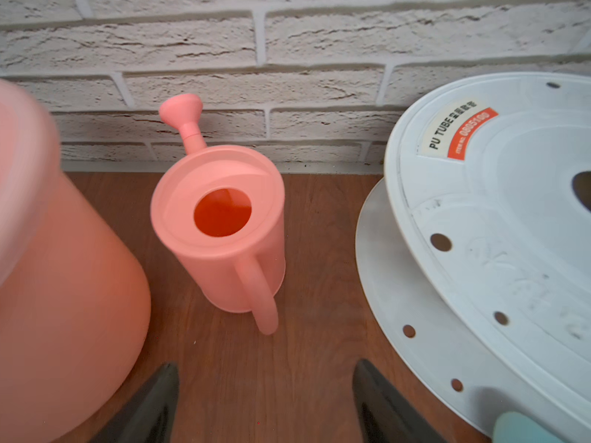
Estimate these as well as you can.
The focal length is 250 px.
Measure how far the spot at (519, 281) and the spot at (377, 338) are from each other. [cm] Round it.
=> The spot at (377, 338) lies at a distance from the spot at (519, 281) of about 12 centimeters.
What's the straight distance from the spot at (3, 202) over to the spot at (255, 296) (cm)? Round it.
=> The spot at (3, 202) and the spot at (255, 296) sit about 13 centimeters from each other.
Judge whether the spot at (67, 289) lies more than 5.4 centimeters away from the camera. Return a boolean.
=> true
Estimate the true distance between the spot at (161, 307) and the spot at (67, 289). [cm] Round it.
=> Between the spot at (161, 307) and the spot at (67, 289), the distance is 12 centimeters.
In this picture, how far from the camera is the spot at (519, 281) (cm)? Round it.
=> Seen from the camera, the spot at (519, 281) lies at a depth of 17 centimeters.
